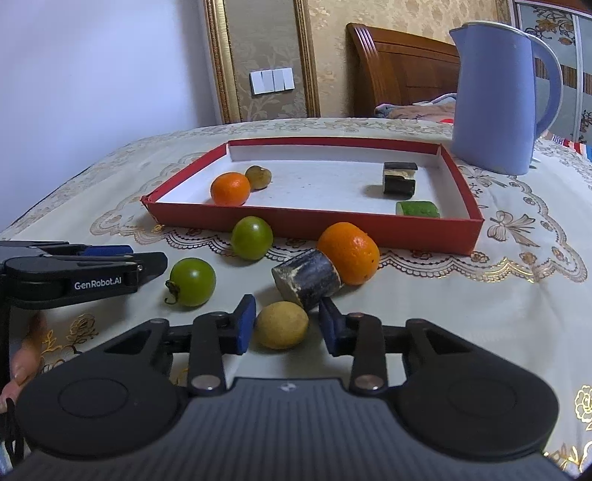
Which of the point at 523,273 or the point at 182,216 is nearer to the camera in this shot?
the point at 523,273

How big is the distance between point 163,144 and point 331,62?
85.1 centimetres

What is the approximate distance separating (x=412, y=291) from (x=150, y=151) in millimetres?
642

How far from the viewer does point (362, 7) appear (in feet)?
3.142

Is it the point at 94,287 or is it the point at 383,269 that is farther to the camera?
the point at 383,269

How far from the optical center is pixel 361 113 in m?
1.169

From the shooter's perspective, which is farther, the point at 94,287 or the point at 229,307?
the point at 229,307

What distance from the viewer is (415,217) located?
0.188 metres

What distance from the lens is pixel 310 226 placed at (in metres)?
0.221

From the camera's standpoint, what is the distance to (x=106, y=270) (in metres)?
0.132

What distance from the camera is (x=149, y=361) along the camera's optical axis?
0.061m

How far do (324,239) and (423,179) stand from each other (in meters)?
0.200

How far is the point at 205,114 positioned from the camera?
0.960 m

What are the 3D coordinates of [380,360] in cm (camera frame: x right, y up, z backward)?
(2.2, -3.2, -6.7)

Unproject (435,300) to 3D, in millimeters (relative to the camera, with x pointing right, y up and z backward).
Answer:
(94, -41, -167)

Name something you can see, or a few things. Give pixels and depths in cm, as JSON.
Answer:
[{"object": "red tray", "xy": [310, 224], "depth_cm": 21.9}, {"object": "dark bark-covered stub", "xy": [308, 278], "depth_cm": 15.9}, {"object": "small yellow fruit", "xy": [282, 324], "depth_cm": 14.3}, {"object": "counter", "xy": [462, 316], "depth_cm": 15.2}, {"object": "blue kettle", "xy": [497, 98], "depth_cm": 28.0}, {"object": "orange", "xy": [349, 253], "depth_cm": 16.7}]

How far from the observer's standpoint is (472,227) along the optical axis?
0.181 m

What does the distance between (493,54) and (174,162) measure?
1.870 feet
